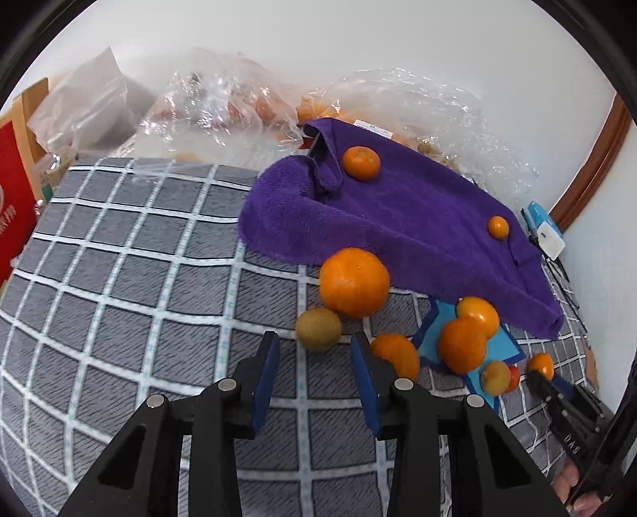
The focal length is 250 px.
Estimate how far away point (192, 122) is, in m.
0.193
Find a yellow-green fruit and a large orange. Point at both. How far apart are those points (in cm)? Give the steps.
Yellow-green fruit: pixel (319, 329), depth ≈ 12.1 cm
Large orange: pixel (354, 282), depth ≈ 12.9 cm
Gap in the image plane ≈ 3.0 cm
Depth gap = 12.9 − 12.1 = 0.8 cm
Total distance = √(gap in the image plane² + depth gap²) = √(3.0² + 0.8²) = 3.1 cm
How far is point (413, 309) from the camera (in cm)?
16.7
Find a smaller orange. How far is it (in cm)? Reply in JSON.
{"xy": [398, 354], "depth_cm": 11.6}
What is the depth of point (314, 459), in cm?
9.5
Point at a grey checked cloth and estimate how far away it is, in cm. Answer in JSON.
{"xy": [120, 278], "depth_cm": 11.9}
